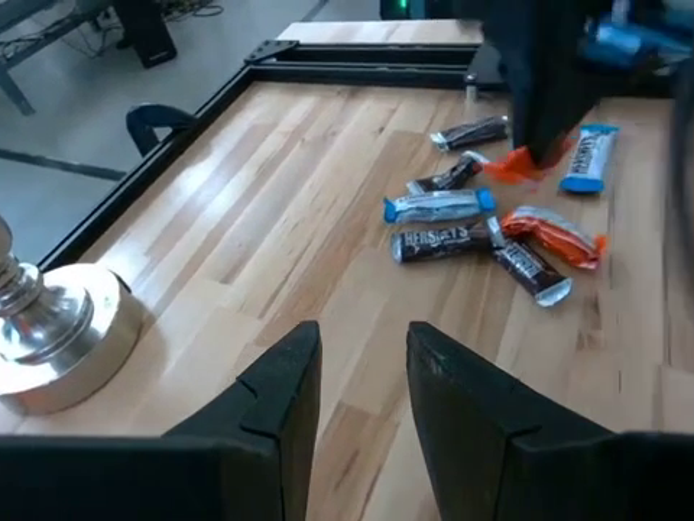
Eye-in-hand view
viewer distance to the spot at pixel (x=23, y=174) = 253.6 cm
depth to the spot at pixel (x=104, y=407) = 34.3 cm
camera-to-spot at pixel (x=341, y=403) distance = 31.4 cm
